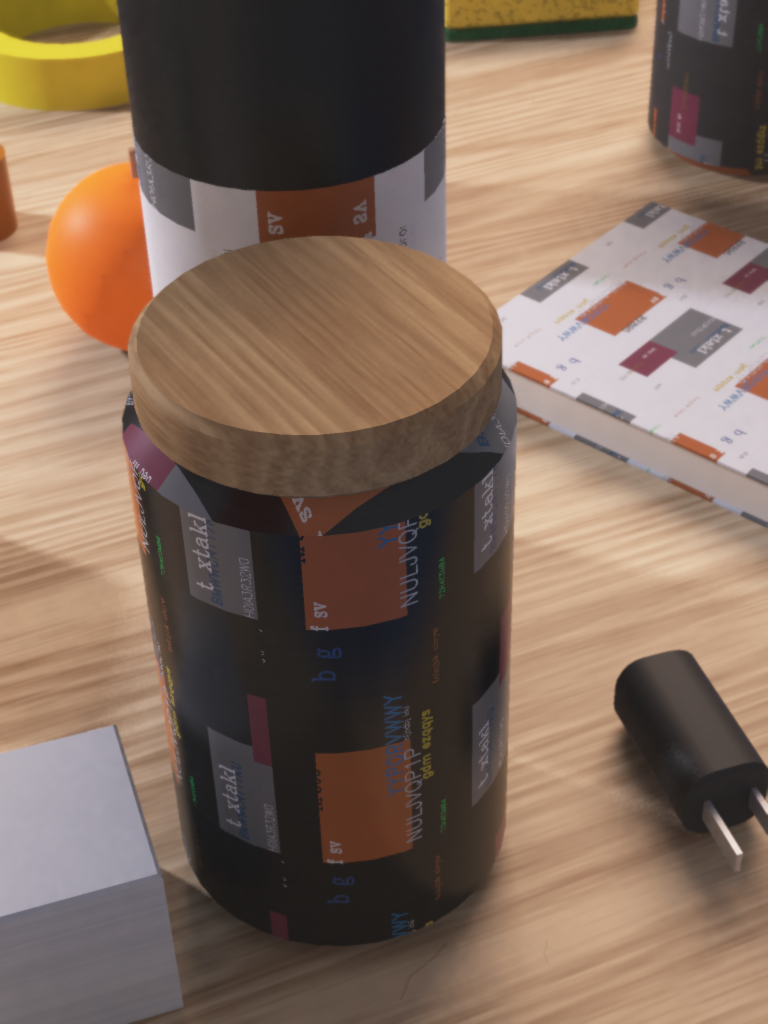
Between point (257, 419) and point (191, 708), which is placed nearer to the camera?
point (257, 419)

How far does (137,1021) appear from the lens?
1.342ft

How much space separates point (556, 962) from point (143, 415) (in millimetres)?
168

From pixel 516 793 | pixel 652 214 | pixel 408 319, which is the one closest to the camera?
pixel 408 319

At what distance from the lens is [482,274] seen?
0.654 meters

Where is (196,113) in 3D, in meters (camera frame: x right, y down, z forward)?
(-0.042, -0.089, 0.395)

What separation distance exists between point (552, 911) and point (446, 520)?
5.14 inches

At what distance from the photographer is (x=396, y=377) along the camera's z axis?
13.43 inches

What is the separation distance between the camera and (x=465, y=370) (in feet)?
1.123

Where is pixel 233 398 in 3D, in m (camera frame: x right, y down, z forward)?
(-0.029, -0.022, 0.337)

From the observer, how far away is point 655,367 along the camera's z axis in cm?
57.7

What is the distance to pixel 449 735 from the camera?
385 mm

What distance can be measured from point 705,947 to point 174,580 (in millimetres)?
160

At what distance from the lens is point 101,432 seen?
1.918 ft

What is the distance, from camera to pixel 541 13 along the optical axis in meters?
0.802

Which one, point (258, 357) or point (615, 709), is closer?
point (258, 357)

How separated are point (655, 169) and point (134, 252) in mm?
238
